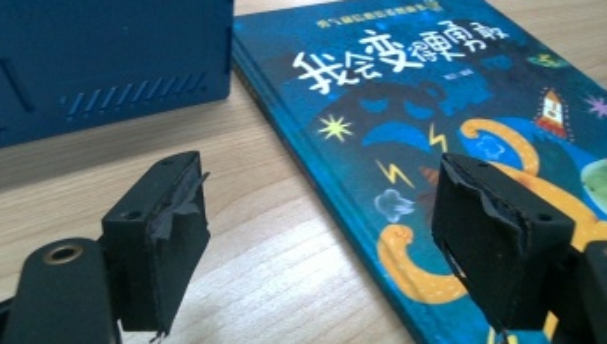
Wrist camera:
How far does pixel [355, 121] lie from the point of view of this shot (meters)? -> 0.195
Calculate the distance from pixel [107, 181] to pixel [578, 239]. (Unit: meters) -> 0.208
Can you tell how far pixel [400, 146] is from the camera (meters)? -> 0.190
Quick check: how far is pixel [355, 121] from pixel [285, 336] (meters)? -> 0.110
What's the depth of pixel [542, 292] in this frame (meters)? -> 0.074
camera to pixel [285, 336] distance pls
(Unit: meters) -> 0.131
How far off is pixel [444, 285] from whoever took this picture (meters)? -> 0.148
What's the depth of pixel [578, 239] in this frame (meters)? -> 0.172
